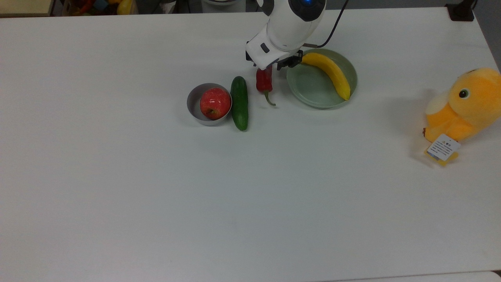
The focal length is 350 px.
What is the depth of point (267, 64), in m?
0.727
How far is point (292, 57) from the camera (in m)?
0.857
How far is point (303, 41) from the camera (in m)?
0.709
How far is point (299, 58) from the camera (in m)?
0.847
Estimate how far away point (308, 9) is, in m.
0.593
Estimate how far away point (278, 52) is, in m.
0.722
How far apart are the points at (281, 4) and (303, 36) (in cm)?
7.5
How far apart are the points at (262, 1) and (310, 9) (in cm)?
10.7
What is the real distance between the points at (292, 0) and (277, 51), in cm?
14.4
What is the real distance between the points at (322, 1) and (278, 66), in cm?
34.0
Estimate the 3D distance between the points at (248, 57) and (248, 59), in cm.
1.5
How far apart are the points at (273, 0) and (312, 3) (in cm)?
7.8
